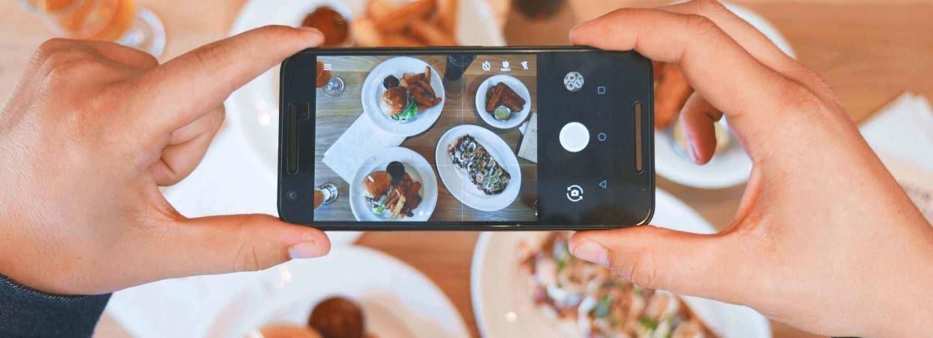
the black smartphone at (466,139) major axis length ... 151 mm
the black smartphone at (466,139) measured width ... 74 mm
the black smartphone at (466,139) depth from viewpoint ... 291 mm
